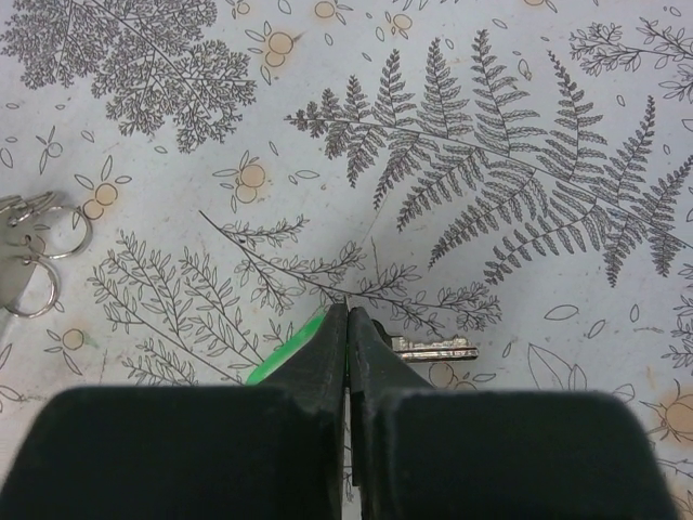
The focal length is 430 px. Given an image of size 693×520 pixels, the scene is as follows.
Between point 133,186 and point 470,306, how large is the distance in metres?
0.141

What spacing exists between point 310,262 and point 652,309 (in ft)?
0.414

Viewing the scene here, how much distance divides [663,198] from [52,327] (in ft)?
0.784

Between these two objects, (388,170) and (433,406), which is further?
(388,170)

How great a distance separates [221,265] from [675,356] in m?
0.169

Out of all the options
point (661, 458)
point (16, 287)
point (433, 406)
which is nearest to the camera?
point (433, 406)

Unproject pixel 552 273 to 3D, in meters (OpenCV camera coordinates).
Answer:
(0.075, 0.003, 0.156)

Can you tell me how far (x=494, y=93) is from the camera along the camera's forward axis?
0.169 m

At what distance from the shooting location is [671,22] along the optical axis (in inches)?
6.71

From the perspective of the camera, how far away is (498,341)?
15.3cm

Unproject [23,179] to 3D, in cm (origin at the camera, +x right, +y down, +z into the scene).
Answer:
(-13.5, -3.5, 17.3)

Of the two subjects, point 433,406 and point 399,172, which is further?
point 399,172

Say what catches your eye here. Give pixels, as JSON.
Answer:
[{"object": "green key", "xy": [284, 349]}]

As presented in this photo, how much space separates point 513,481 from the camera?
3.0 cm

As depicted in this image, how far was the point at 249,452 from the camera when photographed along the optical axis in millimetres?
31

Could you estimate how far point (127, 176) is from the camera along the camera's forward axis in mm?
171

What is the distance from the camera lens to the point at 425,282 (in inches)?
6.22

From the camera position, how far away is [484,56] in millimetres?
172
